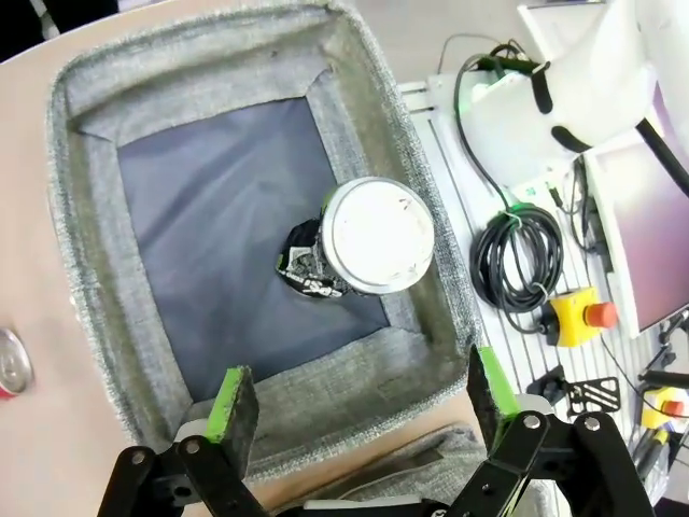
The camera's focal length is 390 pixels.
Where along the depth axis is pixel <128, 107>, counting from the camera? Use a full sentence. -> From the lens, pixel <128, 107> is about 24.5 centimetres away.
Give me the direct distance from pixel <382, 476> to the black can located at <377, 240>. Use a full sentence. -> The real-world distance between pixel <382, 476> and the black can located at <377, 240> is approximately 19.2 centimetres.
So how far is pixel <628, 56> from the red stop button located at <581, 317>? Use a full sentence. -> The 3D distance between pixel <628, 56> and the red stop button located at <581, 317> comes to 36.0 centimetres.
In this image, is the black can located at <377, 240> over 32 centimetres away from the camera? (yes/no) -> no
